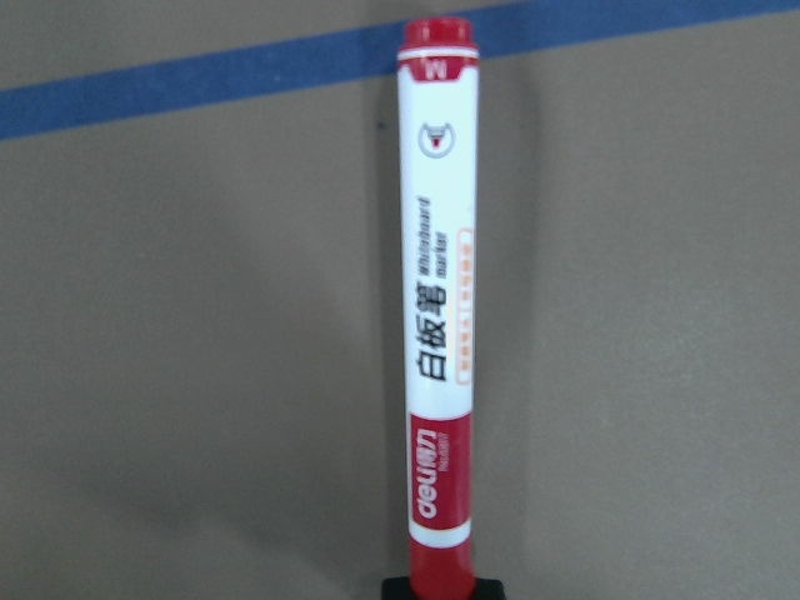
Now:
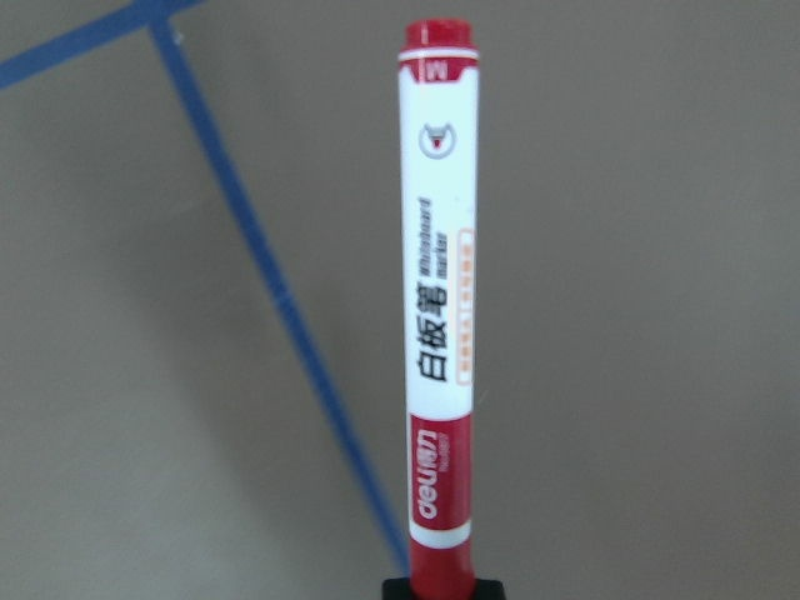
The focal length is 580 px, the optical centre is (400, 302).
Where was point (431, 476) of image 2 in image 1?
moved
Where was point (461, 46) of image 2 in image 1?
moved
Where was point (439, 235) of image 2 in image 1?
moved
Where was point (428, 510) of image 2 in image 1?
moved
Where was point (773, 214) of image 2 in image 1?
[700, 572]
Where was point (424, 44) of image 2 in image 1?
moved
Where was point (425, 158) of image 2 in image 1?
moved
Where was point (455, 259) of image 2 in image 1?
moved
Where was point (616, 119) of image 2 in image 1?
[484, 419]
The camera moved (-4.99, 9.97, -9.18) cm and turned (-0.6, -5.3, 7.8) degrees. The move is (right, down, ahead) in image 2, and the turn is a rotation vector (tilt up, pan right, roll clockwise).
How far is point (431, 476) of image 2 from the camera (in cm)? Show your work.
Same point in image 1: it moved, so can't triangulate
Depth ≈ 12.3 cm
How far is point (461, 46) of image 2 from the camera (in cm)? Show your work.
Same point in image 1: it moved, so can't triangulate
Depth ≈ 10.0 cm
